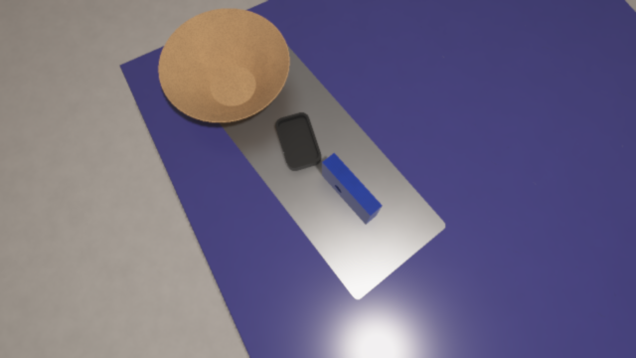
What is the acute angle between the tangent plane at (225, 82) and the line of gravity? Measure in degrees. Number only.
90
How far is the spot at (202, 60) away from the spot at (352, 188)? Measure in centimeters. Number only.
39.0
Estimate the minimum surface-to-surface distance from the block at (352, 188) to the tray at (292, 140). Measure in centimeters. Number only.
2.1
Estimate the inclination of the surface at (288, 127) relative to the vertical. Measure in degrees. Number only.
89
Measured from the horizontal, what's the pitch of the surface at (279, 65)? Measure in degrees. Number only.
48
